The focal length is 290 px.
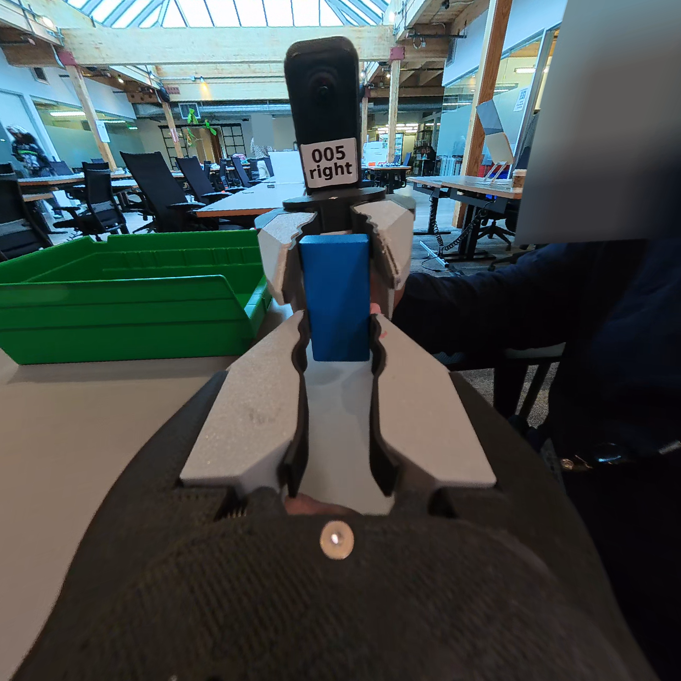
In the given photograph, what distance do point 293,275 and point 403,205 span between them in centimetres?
8.1

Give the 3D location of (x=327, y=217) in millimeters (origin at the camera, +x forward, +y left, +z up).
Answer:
(190, 8, 81)

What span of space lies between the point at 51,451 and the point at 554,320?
0.524 meters

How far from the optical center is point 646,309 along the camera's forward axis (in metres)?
0.240

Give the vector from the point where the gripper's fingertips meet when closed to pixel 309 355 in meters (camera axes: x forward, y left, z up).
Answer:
(0.183, 0.036, -0.032)

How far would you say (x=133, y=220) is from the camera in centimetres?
451.1

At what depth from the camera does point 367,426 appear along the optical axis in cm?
24.4

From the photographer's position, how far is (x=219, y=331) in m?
0.315

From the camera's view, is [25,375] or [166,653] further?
[25,375]

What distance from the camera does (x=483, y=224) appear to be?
3315mm

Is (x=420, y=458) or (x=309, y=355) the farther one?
(x=309, y=355)

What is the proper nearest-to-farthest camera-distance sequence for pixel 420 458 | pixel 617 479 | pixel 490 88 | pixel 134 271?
pixel 420 458 → pixel 617 479 → pixel 134 271 → pixel 490 88

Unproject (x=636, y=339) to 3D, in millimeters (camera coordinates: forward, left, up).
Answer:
(242, -251, 1)

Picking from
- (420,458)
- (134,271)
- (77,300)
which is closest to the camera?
(420,458)

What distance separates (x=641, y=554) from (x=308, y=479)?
0.245 metres

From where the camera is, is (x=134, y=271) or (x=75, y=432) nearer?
(x=75, y=432)

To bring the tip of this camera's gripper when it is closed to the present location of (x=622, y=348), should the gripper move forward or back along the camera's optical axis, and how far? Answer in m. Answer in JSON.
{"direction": "forward", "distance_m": 0.100}

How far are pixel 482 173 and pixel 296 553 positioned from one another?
15.345 feet

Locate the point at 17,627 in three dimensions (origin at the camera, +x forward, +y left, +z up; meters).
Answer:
(0.144, 0.162, -0.144)

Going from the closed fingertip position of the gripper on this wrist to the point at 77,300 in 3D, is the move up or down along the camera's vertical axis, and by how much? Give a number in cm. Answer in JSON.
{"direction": "up", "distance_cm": 2.5}

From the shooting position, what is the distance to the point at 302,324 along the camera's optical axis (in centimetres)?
12.0

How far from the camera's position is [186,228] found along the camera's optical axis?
199.2cm

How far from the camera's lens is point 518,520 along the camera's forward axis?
0.185 feet

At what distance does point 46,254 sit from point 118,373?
0.233 m

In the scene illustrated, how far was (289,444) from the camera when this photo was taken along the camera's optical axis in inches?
2.78

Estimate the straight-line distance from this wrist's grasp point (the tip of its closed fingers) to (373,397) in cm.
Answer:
7.5

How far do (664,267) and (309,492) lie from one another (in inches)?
13.04
